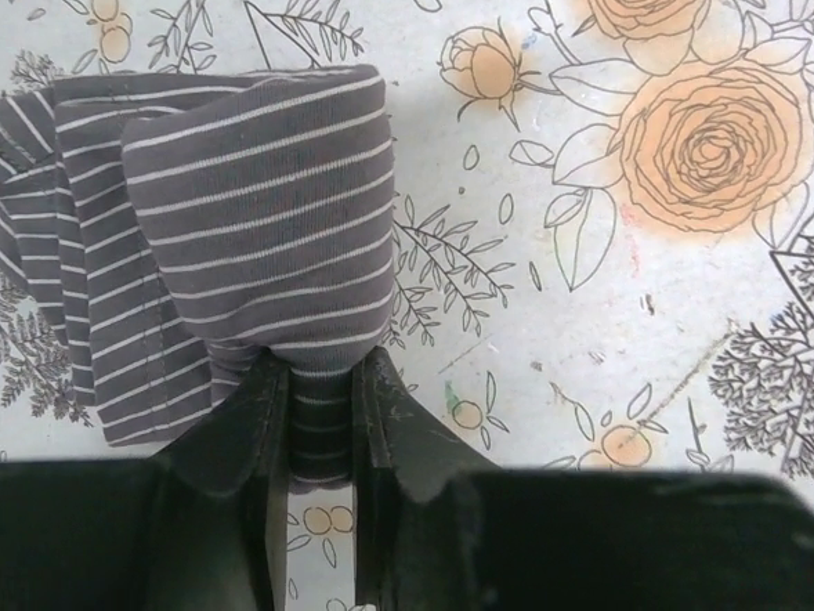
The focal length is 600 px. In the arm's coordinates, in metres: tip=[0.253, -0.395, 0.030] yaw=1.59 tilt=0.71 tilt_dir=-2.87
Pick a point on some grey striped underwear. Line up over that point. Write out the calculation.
Grey striped underwear: pixel (188, 190)
Spot straight below the gripper: (346, 340)
Error right in the image ~ -0.020 m
Error up in the image ~ 0.043 m
Image right, in the arm's axes = (cos(yaw), sin(yaw)) = (cos(1.59), sin(1.59)) = (-0.019, 1.000)
Image up, in the arm's axes = (-sin(yaw), cos(yaw)) = (-1.000, -0.019)
Move = error right * image right + error up * image up = -0.020 * (-0.019, 1.000) + 0.043 * (-1.000, -0.019) = (-0.043, -0.021) m
Goal = tip + move = (0.253, -0.395) + (-0.043, -0.021) = (0.210, -0.416) m
Distance to move = sqrt((-0.043)**2 + (-0.021)**2) = 0.048 m
Lined up already (within 0.02 m)? 0.048 >= 0.02, so no
